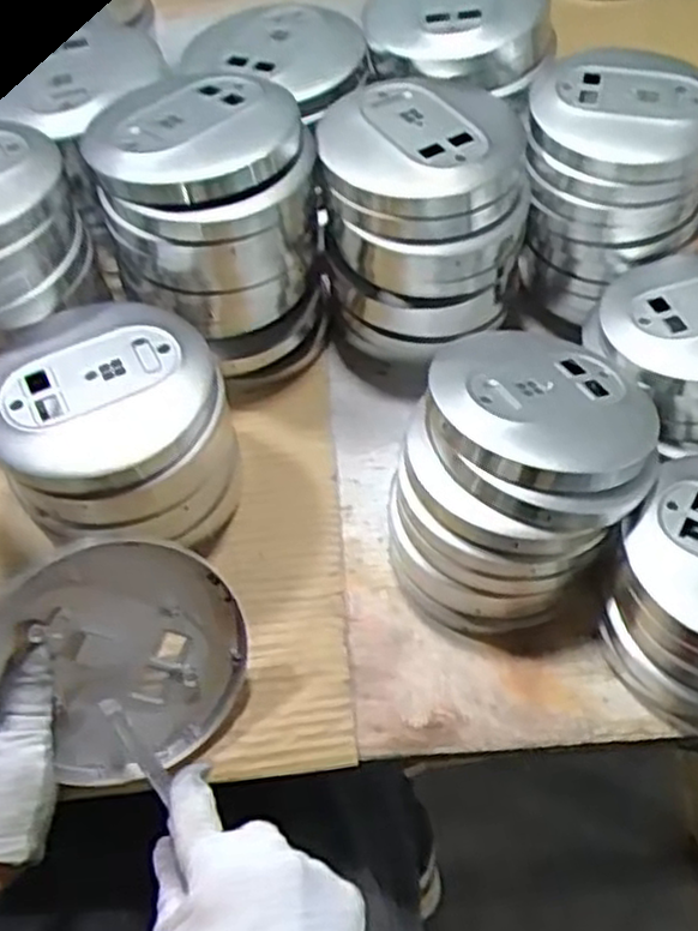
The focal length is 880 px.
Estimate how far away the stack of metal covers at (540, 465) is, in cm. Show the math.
Edge pixels: (510, 331), (510, 632)
True size ≈ 18.7 cm
Size in pixels = 632 - 331 = 301 px
Depth = focal length × true size / size in pixels = 880 × 18.7 / 301 = 54.7 cm
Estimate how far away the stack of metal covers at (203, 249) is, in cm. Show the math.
Edge pixels: (232, 72), (232, 389)
True size ≈ 22.3 cm
Size in pixels = 389 - 72 = 317 px
Depth = focal length × true size / size in pixels = 880 × 22.3 / 317 = 61.9 cm
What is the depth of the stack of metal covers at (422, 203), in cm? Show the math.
Edge pixels: (422, 78), (422, 364)
True size ≈ 20.7 cm
Size in pixels = 364 - 78 = 286 px
Depth = focal length × true size / size in pixels = 880 × 20.7 / 286 = 63.7 cm
